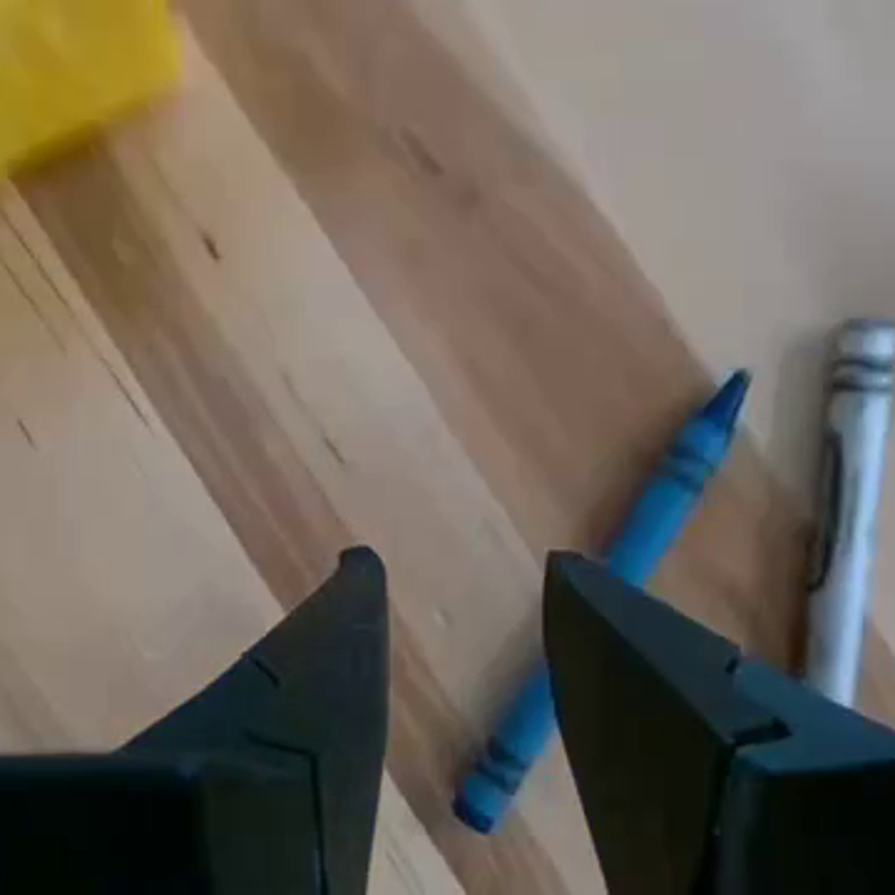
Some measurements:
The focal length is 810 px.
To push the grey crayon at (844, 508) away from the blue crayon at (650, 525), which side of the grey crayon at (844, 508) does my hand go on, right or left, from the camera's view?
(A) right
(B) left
(B) left
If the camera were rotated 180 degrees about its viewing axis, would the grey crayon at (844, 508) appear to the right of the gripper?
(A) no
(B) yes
(A) no
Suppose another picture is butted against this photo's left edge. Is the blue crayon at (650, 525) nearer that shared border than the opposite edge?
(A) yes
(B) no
(B) no
